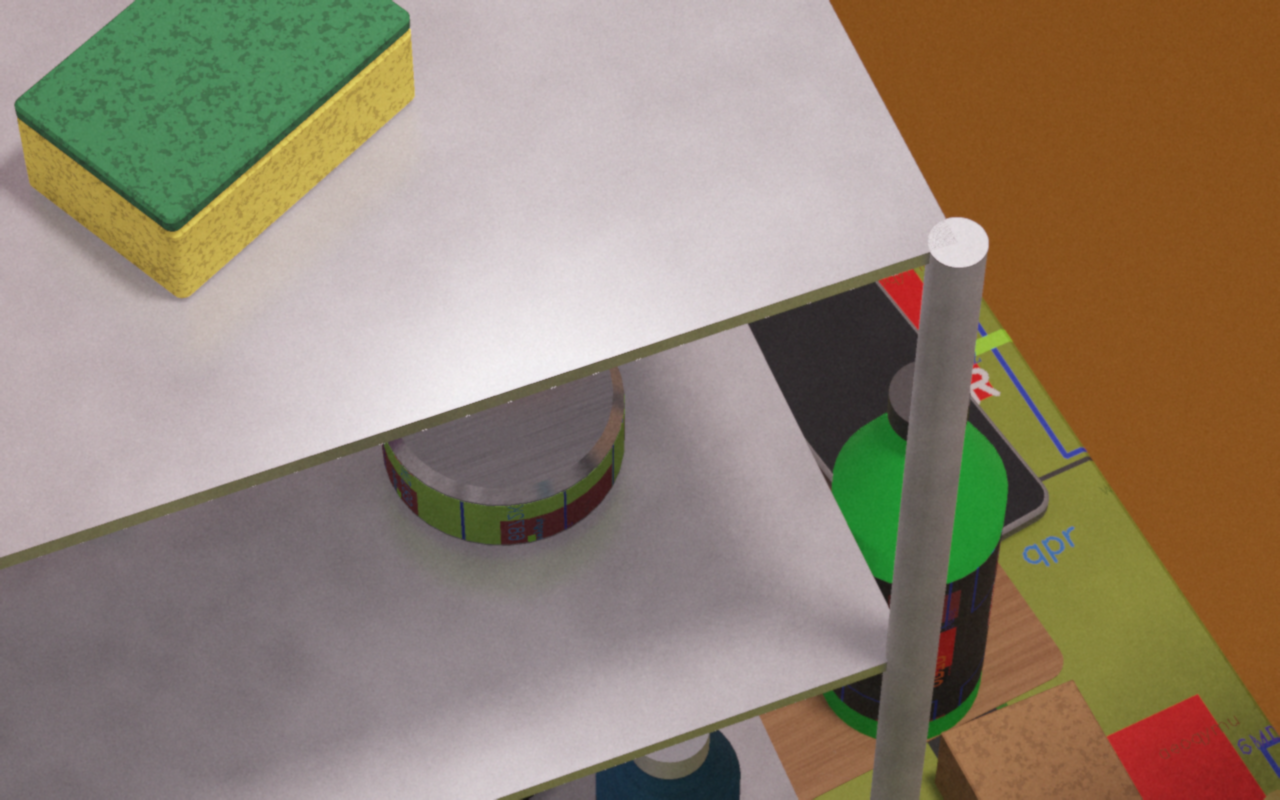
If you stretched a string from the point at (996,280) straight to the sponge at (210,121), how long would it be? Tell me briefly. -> Roughly 5.4 ft.
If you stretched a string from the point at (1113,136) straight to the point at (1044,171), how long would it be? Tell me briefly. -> Roughly 0.2 ft.
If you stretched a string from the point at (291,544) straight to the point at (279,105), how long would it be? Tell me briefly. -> Roughly 0.9 ft.
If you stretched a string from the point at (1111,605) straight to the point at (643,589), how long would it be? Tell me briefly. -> Roughly 1.1 ft.
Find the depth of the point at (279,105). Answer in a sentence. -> I'd say 4.0 ft.
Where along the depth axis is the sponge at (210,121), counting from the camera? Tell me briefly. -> 4.0 ft, roughly.
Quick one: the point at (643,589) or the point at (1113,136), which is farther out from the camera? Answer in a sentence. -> The point at (1113,136) is the farther one.
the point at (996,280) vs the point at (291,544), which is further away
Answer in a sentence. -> The point at (996,280) is the more distant one.
